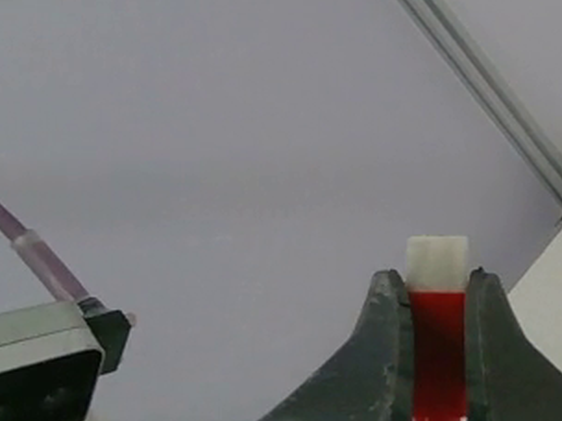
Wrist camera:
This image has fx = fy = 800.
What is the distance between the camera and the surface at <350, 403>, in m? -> 0.086
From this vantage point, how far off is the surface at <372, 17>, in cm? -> 83.5
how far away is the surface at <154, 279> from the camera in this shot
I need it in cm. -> 78.0
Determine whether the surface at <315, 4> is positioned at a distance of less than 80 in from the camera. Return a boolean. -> true
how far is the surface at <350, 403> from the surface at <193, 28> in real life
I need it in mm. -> 731
